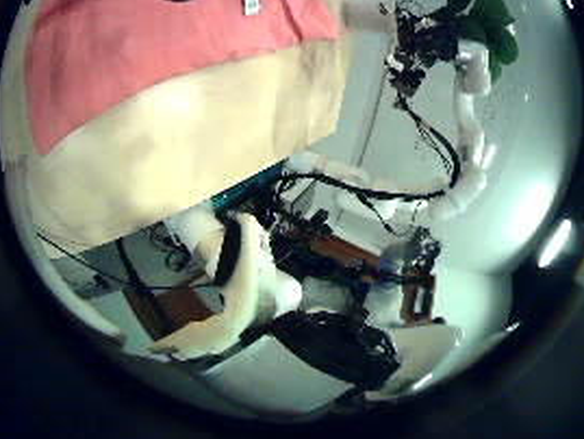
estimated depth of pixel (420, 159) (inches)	41
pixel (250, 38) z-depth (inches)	6
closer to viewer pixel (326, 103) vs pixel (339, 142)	pixel (326, 103)
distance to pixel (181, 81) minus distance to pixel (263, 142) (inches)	-10
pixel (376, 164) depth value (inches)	49
